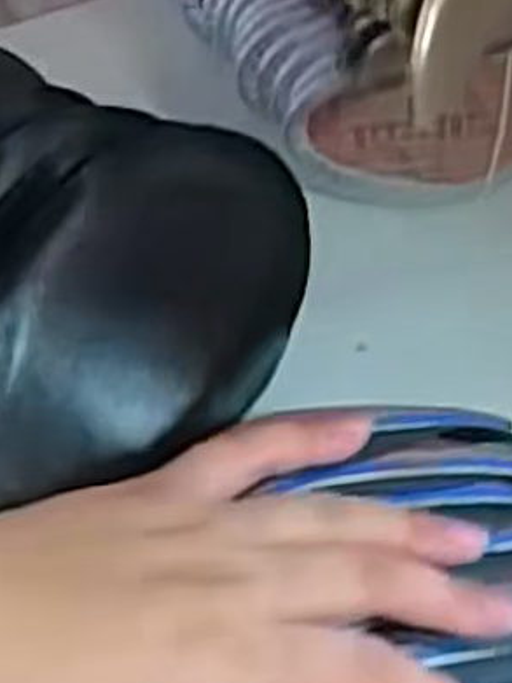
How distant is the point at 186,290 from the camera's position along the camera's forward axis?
42.8 cm

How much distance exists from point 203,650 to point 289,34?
0.28 m

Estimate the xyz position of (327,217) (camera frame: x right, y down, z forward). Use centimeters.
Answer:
(3.0, -5.2, 51.8)

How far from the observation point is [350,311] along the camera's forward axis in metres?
0.50

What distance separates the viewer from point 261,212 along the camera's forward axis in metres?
0.43

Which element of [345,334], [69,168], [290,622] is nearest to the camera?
[290,622]

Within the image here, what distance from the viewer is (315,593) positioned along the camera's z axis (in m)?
0.34

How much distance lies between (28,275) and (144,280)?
0.126 ft

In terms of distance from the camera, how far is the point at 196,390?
0.44 meters

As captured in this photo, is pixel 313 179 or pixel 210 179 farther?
pixel 313 179

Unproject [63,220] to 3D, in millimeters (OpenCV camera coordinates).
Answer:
(-65, -41, 418)

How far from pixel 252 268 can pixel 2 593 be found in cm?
15.0

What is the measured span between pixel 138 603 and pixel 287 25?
0.913 ft

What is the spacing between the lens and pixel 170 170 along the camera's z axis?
421mm

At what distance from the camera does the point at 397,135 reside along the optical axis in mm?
510

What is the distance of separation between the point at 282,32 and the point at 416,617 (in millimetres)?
269

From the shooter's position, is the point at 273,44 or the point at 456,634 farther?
the point at 273,44

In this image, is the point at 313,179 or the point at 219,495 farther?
the point at 313,179

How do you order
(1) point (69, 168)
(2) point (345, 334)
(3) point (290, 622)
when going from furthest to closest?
1. (2) point (345, 334)
2. (1) point (69, 168)
3. (3) point (290, 622)

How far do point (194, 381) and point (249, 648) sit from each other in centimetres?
12.9

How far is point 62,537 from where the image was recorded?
0.35m

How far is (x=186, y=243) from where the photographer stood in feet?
1.40

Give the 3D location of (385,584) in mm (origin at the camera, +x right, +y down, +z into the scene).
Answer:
(35, 65, 342)
